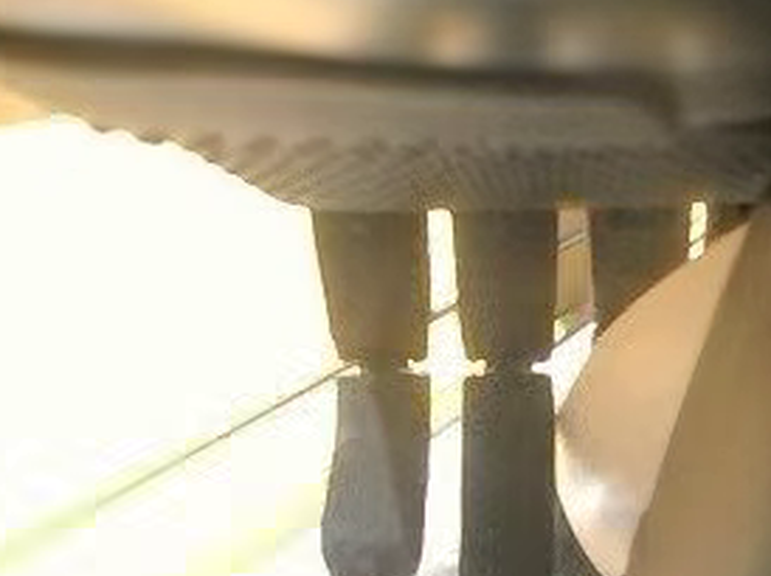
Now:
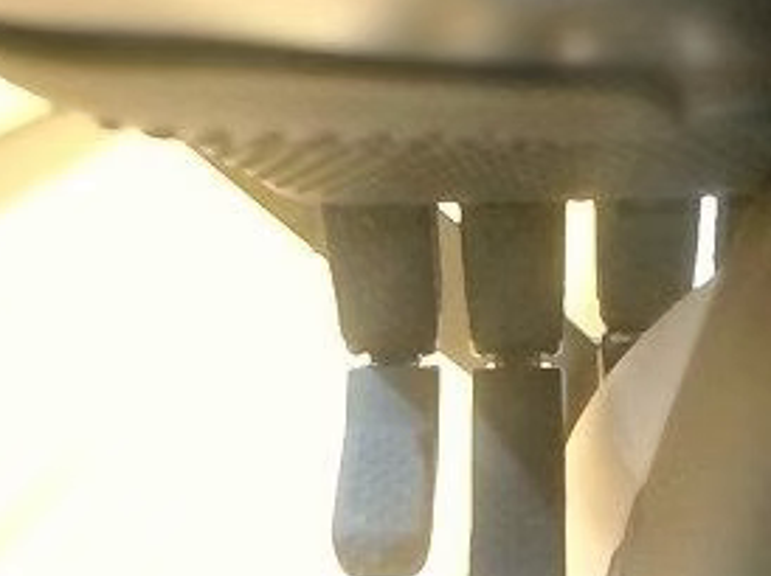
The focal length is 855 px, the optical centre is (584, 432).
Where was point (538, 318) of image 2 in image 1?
moved
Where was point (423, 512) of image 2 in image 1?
moved
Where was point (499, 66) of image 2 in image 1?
on the gripper
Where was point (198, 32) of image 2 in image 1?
on the gripper
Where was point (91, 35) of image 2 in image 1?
on the gripper
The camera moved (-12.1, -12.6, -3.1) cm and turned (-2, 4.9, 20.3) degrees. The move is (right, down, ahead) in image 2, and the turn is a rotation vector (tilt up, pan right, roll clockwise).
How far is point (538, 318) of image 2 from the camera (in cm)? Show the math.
Match in image 1: it moved, so can't triangulate
Depth ≈ 13.4 cm
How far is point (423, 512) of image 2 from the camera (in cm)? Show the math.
Match in image 1: it moved, so can't triangulate
Depth ≈ 13.1 cm
